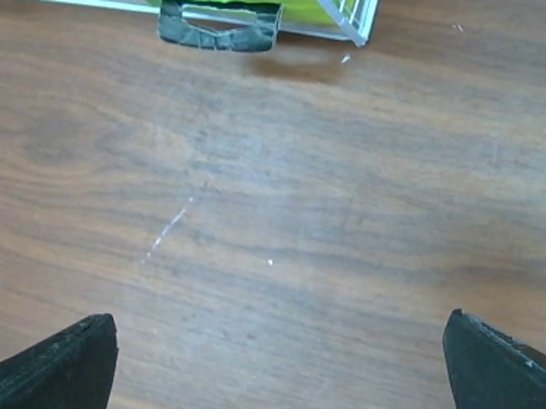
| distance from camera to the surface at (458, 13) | 0.24 metres |
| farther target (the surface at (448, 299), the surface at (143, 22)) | The surface at (143, 22) |
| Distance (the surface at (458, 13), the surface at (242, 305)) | 0.16 metres |
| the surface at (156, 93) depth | 0.30 metres |
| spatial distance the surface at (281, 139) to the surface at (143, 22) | 0.10 metres |
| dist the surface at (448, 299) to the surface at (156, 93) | 0.17 metres |
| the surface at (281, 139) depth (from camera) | 0.27 metres |
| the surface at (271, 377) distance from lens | 0.27 metres |
